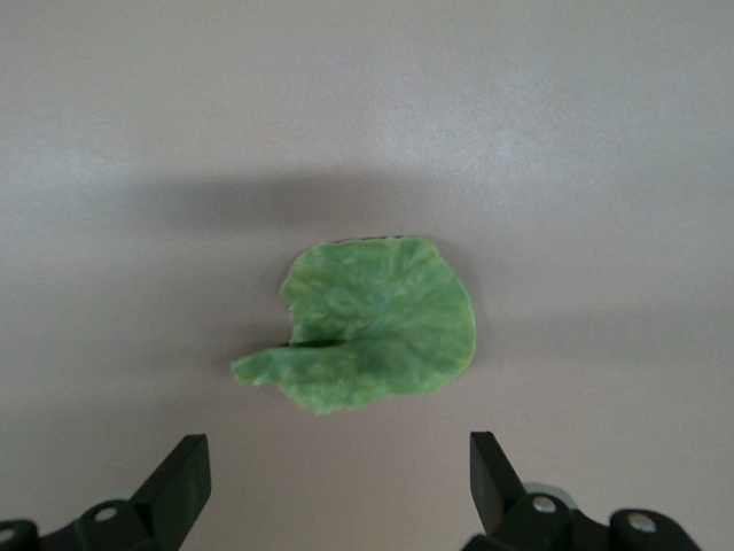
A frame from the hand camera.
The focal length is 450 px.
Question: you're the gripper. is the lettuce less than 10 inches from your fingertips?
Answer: yep

